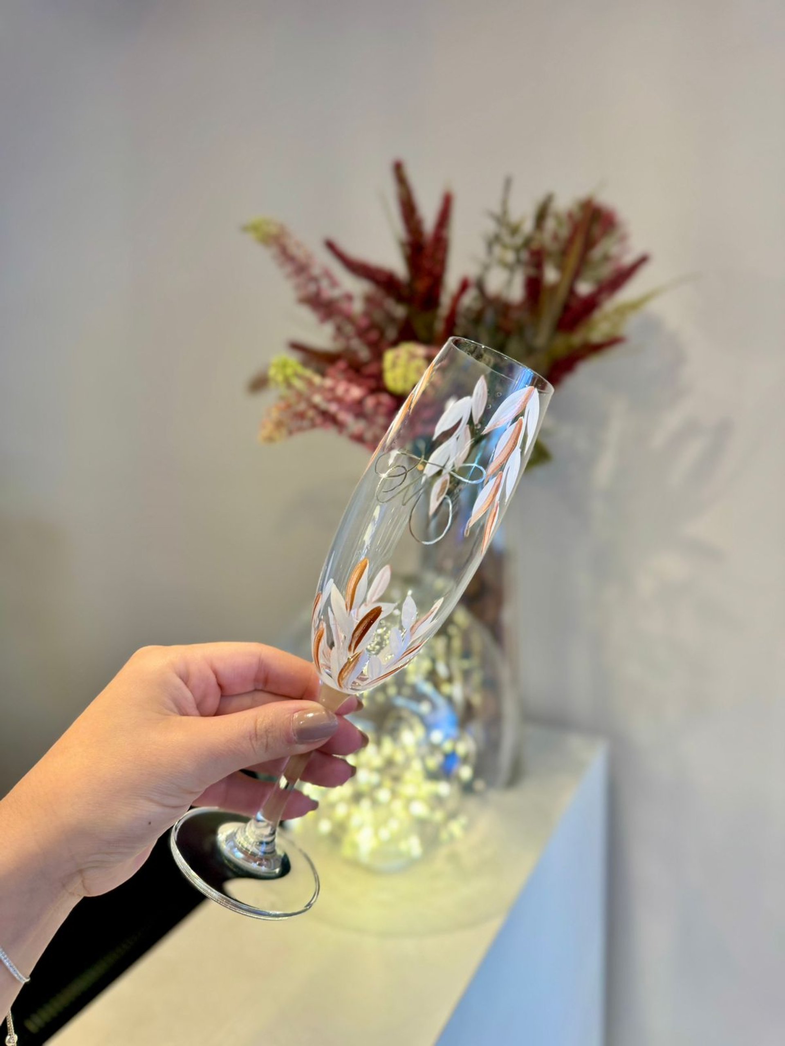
Question: Before I go further, how long is the champagne flute glass?
Answer: 206 millimeters.

Question: please estimate depth for the glass stem
Answer: 391 millimeters.

